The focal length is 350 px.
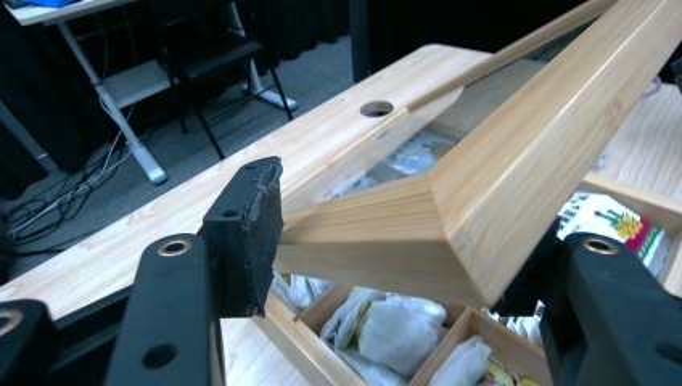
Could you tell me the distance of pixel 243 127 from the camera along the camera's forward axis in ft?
6.25

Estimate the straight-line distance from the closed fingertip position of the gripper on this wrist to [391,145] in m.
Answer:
0.22

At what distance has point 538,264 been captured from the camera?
0.08 m

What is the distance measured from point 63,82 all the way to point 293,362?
6.769ft

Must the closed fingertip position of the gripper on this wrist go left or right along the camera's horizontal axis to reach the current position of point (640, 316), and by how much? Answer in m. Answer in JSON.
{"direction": "right", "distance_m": 0.043}

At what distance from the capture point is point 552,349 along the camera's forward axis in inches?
2.79

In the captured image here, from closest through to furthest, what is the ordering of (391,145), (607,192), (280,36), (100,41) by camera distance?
(607,192) < (391,145) < (100,41) < (280,36)

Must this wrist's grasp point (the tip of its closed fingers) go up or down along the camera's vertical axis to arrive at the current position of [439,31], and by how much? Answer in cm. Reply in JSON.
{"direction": "up", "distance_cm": 42.9}

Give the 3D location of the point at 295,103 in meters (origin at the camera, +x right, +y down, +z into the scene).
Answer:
(-0.258, -0.502, 1.956)

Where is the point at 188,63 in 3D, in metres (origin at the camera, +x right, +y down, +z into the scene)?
(-0.663, -0.566, 1.513)

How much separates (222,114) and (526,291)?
7.024 ft

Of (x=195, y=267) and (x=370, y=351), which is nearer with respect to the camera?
(x=195, y=267)

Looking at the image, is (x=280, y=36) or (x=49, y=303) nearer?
(x=49, y=303)

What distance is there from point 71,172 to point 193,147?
2.066 feet

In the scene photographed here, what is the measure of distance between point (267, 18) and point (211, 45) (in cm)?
80.1

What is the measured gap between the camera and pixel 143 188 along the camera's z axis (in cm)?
160.0

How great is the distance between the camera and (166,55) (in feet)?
4.66

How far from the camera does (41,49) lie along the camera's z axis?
5.120 ft

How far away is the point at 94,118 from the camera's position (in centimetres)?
182.7

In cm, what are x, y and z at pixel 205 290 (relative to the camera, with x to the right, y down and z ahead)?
(-2.5, 1.7, 6.3)

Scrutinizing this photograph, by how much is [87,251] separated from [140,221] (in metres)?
0.06

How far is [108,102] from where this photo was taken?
1.60m

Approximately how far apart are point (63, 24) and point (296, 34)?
1.42 m

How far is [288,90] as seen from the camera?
214.4 cm

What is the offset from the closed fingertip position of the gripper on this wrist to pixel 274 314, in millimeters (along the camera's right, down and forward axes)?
(-43, 75, 94)

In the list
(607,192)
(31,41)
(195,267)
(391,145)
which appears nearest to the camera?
(195,267)
